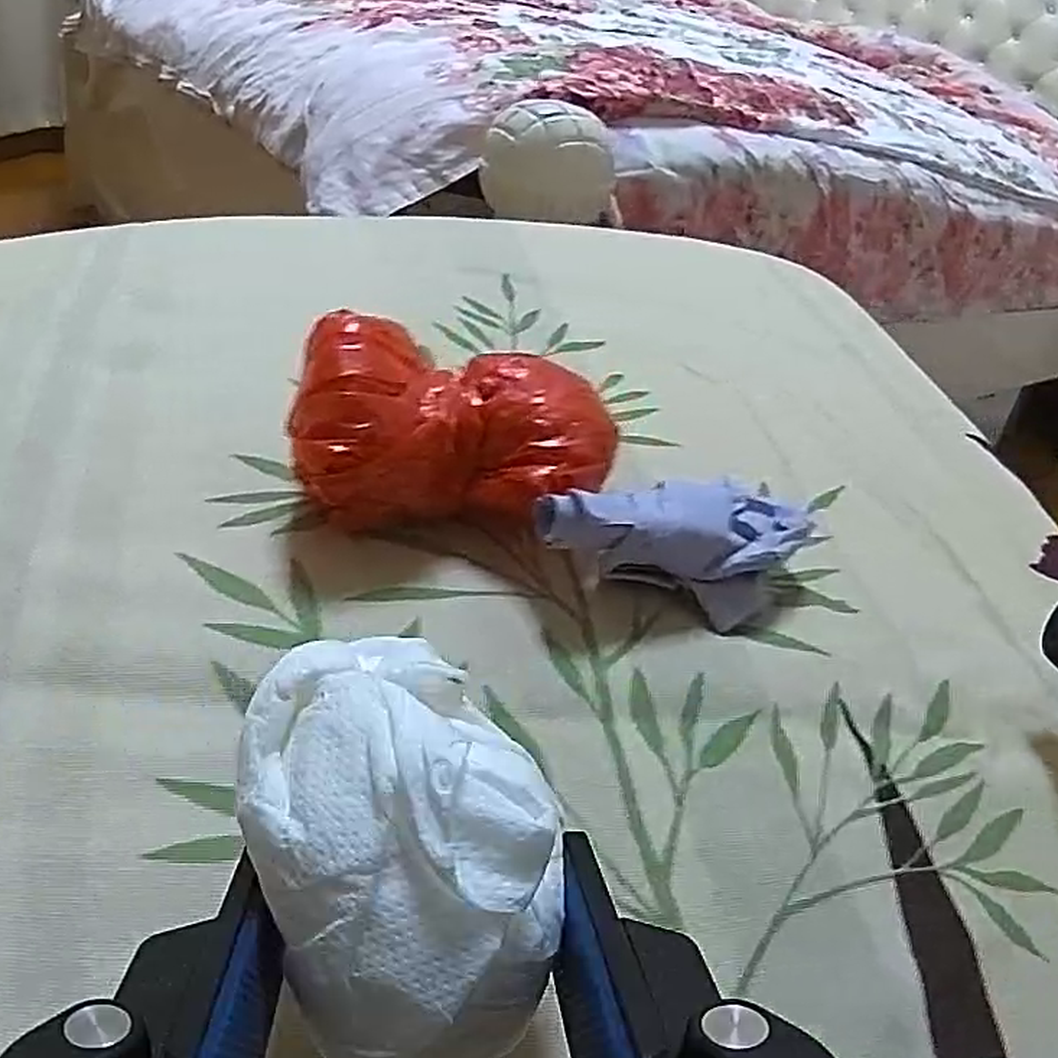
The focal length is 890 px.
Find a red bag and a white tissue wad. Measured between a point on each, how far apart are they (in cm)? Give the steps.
Red bag: pixel (390, 435), depth ≈ 18.1 cm
White tissue wad: pixel (399, 826), depth ≈ 9.0 cm
Difference across the image ≈ 6.2 cm
Depth difference = 18.1 - 9.0 = 9.1 cm
Distance = √(difference across the image² + depth difference²) = √(6.2² + 9.1²) = 11.0 cm
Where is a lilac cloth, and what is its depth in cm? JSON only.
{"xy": [703, 539], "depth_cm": 18.9}
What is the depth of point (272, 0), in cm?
87.4
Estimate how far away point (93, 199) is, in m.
1.880
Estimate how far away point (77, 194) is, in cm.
197.9
